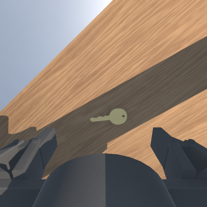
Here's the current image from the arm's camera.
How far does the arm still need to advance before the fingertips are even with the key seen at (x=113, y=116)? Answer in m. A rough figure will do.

0.05

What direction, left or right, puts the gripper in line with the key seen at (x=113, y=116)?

right

